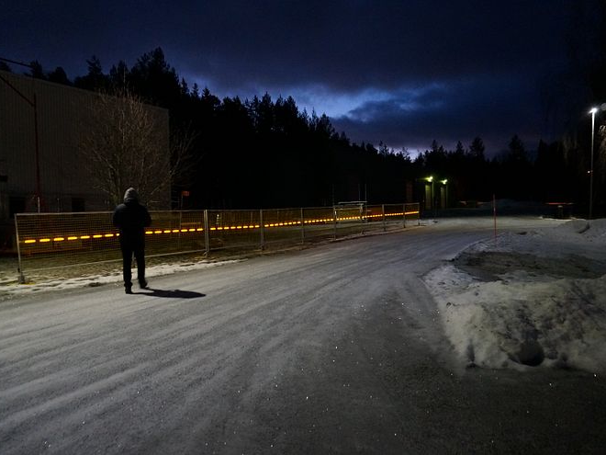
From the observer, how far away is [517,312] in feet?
16.2

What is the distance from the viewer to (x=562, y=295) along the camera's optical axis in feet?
17.5

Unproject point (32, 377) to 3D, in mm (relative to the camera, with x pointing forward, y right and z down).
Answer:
(3802, -2712, 1502)

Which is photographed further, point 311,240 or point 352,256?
point 311,240

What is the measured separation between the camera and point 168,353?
442 cm

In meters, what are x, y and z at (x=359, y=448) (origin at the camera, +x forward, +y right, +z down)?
(2.69, 0.39, 1.52)

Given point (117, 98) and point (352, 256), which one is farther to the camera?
point (117, 98)

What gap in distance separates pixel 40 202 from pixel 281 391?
74.3ft

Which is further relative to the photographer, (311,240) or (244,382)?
(311,240)

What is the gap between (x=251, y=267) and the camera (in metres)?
11.1

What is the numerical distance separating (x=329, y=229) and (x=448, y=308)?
17.3 meters

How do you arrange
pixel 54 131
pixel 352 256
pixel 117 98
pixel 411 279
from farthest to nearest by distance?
pixel 54 131
pixel 117 98
pixel 352 256
pixel 411 279

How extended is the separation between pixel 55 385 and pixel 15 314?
3566mm

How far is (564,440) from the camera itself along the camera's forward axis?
283 centimetres

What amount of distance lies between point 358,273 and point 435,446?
6.91m

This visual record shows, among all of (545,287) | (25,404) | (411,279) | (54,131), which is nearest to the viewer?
(25,404)

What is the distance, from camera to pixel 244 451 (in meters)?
2.62

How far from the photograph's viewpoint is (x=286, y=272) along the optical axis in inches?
394

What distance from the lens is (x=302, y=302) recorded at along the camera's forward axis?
677 cm

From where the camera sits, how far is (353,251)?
14.4 metres

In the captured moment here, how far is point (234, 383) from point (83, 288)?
647 cm

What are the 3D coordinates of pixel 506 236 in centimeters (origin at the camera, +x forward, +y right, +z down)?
(1800, 922, 42)

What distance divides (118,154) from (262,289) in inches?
479
